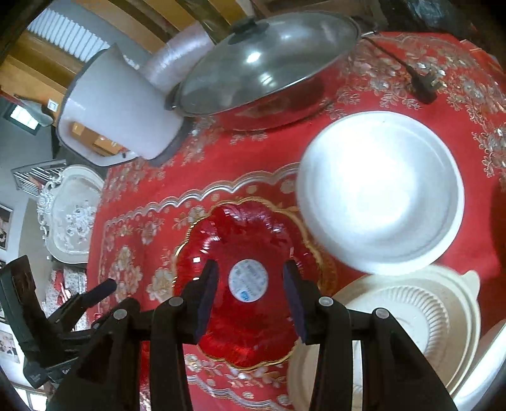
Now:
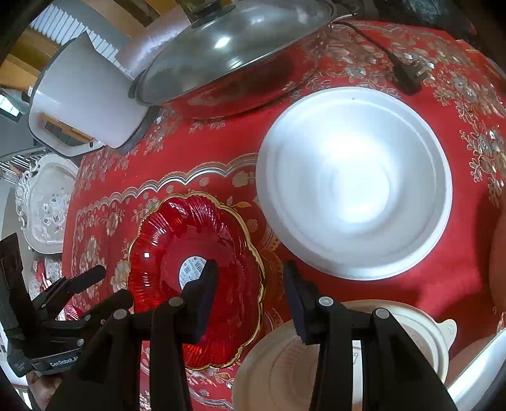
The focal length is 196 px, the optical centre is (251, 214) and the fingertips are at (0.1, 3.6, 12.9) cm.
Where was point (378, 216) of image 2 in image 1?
[401, 222]
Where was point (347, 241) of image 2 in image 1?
[376, 244]
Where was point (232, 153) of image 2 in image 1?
[277, 163]
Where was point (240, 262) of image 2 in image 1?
[300, 261]
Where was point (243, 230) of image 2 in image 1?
[301, 231]
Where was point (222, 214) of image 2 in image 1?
[278, 218]
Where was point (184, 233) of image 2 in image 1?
[236, 237]
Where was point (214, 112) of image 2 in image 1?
[257, 124]
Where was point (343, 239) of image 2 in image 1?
[372, 243]
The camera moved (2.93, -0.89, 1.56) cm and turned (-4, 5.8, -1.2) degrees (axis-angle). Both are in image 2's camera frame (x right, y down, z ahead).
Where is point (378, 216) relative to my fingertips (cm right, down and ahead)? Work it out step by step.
In image 1: (401, 222)
Lens distortion: too large to triangulate
Depth by eye ~ 12.1 cm
Right of the camera ~ 9.3 cm
Down from the camera ~ 0.2 cm
Offset = (right, down, depth) - fingertips = (9.3, 0.2, 12.1) - (0.1, 3.6, 12.9) = (9.2, -3.4, -0.8) cm
Between the fingers? no
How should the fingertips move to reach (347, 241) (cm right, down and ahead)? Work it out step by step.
In image 1: (376, 244)
Lens distortion: too large to triangulate
Depth by eye ~ 11.8 cm
Right of the camera ~ 6.4 cm
Down from the camera ~ 1.8 cm
Offset = (right, down, depth) - fingertips = (6.4, 1.8, 11.8) - (0.1, 3.6, 12.9) = (6.3, -1.8, -1.1) cm
Between the fingers? no
